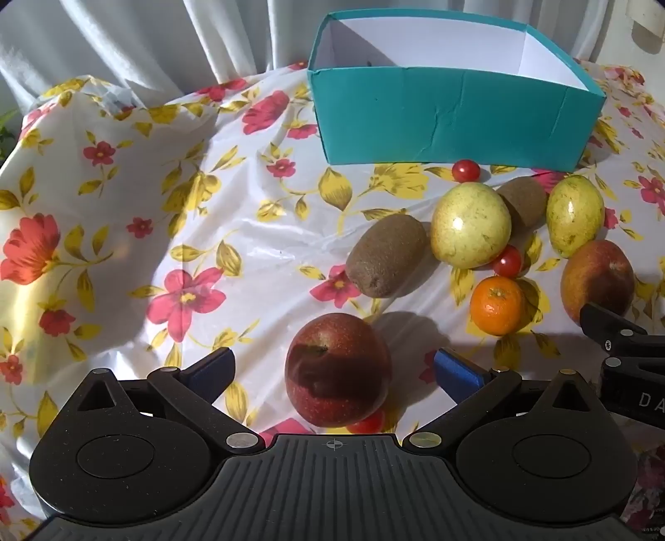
(1) Suppose the floral cloth at x=169, y=233 gets nudged to the right in the picture; would it end up more centred?
Solution: yes
(2) If I push the cherry tomato at x=465, y=169 from its right side, will it move toward the centre or away from the centre of the photo?
Solution: toward the centre
(3) To widen the gap between the cherry tomato at x=465, y=169 and the red speckled apple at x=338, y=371 by nudging only the red speckled apple, which side of the red speckled apple do you touch, left or right, in the camera's view?
Solution: right
(4) Which fits the blank to make this true, closer to or farther from: 'the cherry tomato at x=465, y=169 is ___ the camera than the red speckled apple'?
Solution: farther from
(5) After a vertical flip of this frame, where would the floral cloth at x=169, y=233 appear: left or right?
Solution: left
